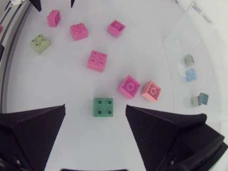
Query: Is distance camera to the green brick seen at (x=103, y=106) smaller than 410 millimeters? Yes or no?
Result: yes
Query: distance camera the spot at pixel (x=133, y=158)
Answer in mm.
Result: about 185 millimeters
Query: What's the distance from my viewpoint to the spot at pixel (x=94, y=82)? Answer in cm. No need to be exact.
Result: about 20 centimeters
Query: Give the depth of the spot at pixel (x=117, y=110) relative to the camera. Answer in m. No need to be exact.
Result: about 0.20 meters
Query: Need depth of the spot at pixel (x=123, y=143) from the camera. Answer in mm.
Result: about 187 millimeters
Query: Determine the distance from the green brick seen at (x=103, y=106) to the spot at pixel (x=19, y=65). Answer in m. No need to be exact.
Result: about 0.19 meters
